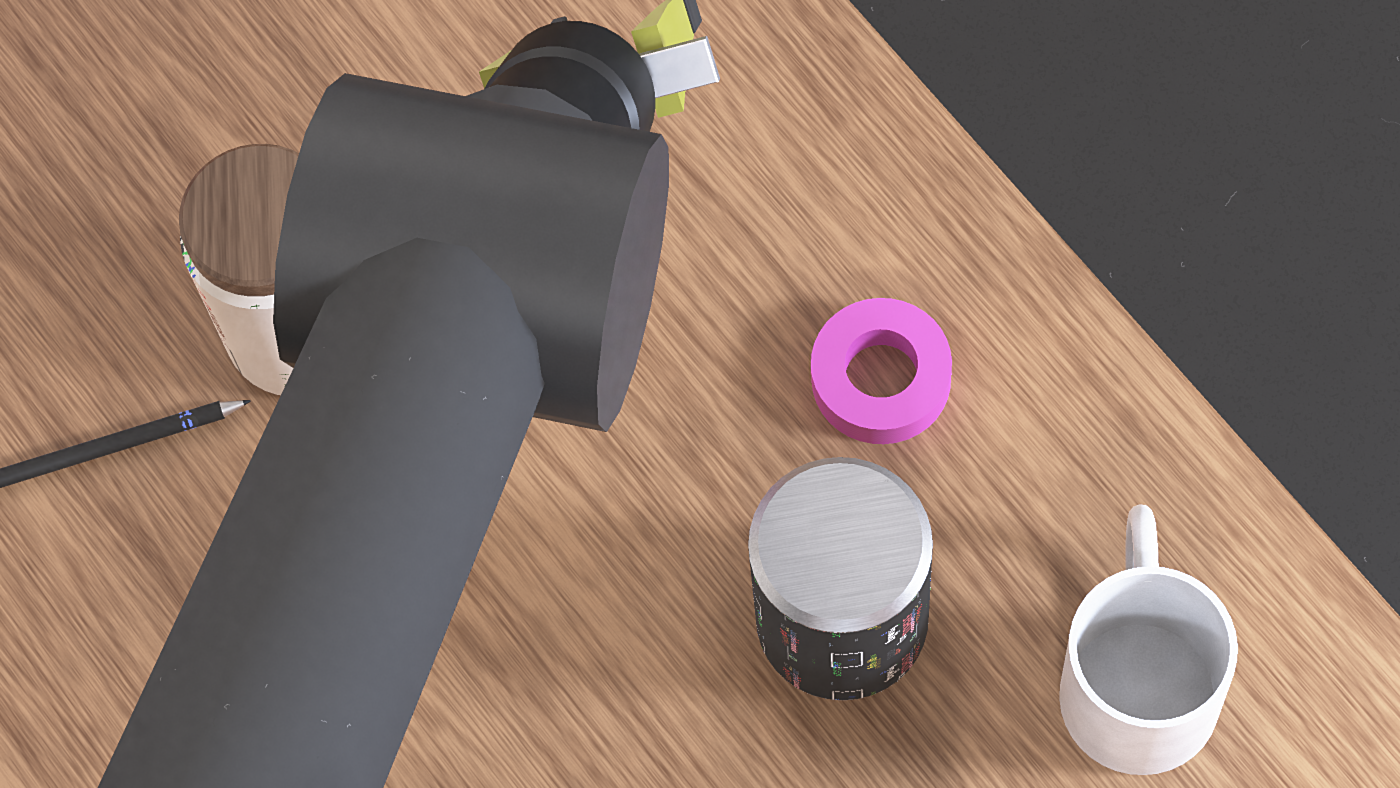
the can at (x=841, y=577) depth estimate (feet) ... 5
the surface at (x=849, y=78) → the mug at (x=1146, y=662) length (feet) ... 1
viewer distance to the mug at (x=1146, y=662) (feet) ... 5
